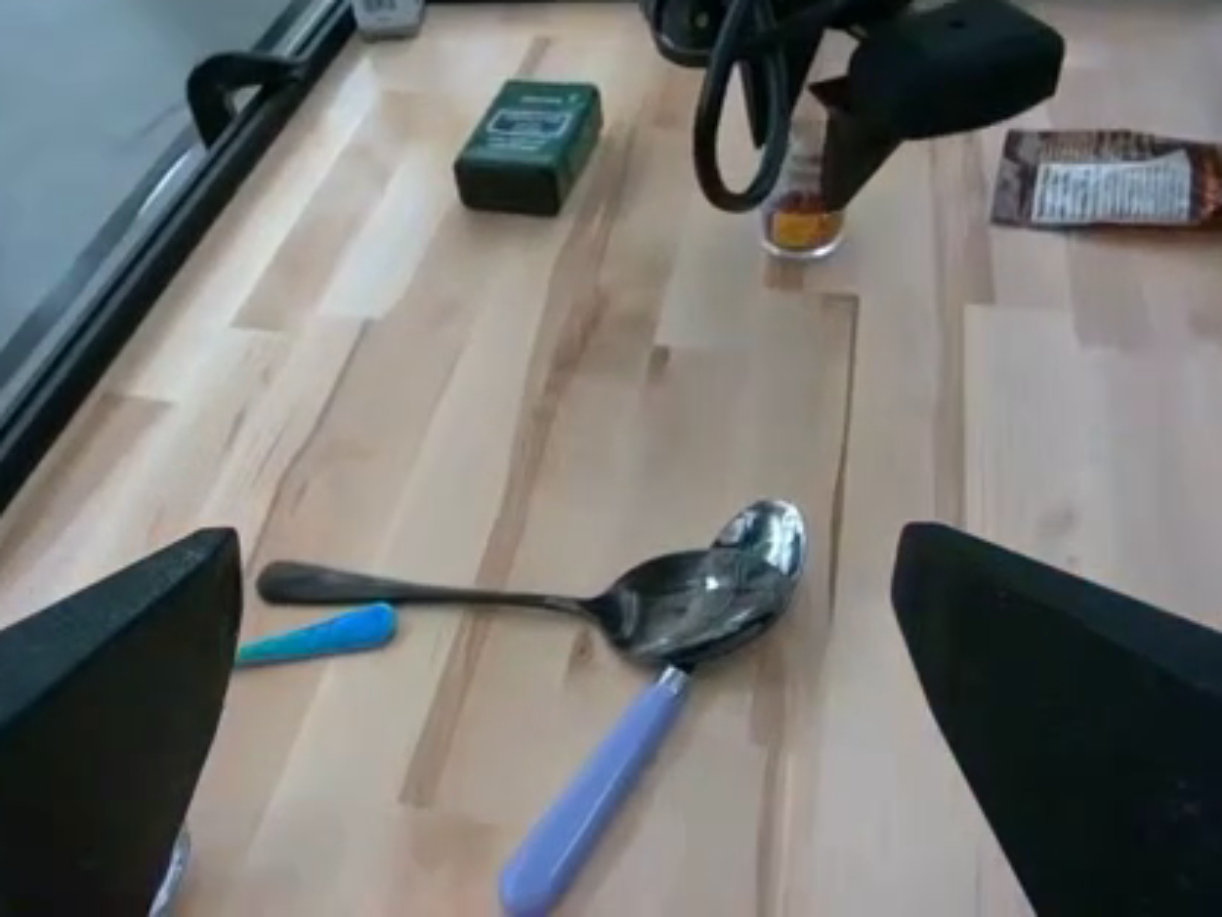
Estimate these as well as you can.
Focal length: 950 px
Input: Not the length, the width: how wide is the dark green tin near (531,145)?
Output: 7.2 cm
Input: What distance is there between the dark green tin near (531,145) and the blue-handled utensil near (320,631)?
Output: 27.9 cm
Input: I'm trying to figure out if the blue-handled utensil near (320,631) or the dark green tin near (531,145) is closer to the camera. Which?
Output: the blue-handled utensil
